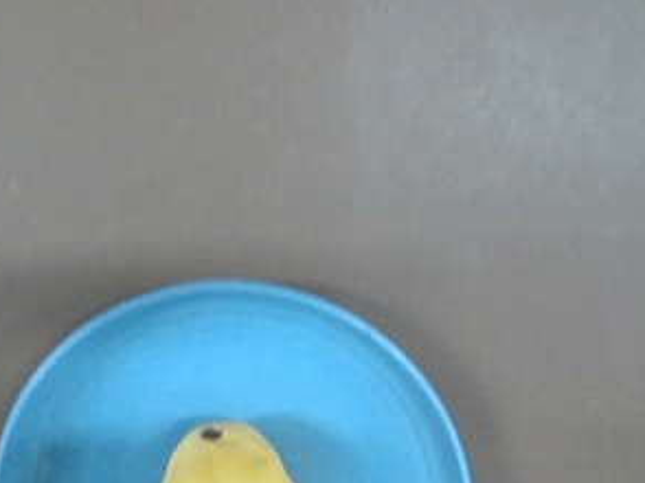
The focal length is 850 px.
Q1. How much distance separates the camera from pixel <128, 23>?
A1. 34.3 centimeters.

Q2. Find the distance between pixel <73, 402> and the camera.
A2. 34.2 centimeters.

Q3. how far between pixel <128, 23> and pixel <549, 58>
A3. 16.7 centimeters.

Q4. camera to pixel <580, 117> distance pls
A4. 33.8 centimeters.

